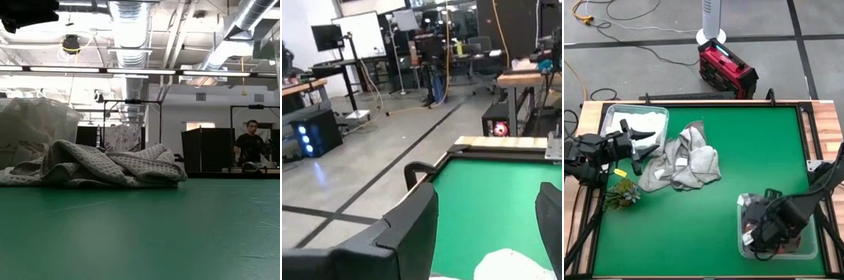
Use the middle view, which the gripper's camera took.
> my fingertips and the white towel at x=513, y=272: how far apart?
approx. 28 cm
